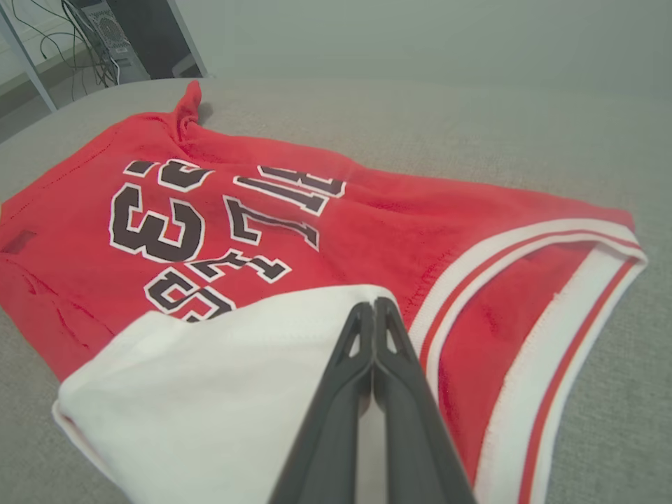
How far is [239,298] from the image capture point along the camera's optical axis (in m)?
0.16

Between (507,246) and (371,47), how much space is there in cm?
55.3

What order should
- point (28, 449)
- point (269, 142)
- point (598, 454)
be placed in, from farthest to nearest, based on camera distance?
point (269, 142) > point (28, 449) > point (598, 454)

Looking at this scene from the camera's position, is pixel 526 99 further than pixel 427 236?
Yes

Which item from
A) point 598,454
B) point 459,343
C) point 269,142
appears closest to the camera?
point 598,454

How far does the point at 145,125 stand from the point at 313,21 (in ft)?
1.39

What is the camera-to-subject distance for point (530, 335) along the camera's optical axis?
0.425ft

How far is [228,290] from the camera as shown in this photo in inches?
6.64

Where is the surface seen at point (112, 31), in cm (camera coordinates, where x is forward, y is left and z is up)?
(104.5, 65.6, 65.0)

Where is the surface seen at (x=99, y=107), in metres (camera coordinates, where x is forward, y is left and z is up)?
(0.482, 0.316, 0.193)

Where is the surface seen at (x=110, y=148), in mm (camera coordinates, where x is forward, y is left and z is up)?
(314, 195, 90)

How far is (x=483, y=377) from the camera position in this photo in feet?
0.41

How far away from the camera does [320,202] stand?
0.555 ft

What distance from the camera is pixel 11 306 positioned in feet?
0.69

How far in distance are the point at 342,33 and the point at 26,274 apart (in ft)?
1.86

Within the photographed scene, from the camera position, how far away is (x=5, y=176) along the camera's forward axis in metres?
0.39

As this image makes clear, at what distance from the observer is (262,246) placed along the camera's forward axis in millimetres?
187

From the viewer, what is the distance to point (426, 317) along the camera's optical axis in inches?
5.57

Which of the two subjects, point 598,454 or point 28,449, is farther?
point 28,449

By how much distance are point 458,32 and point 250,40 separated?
414 mm

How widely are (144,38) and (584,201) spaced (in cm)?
132.1

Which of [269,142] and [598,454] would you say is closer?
[598,454]
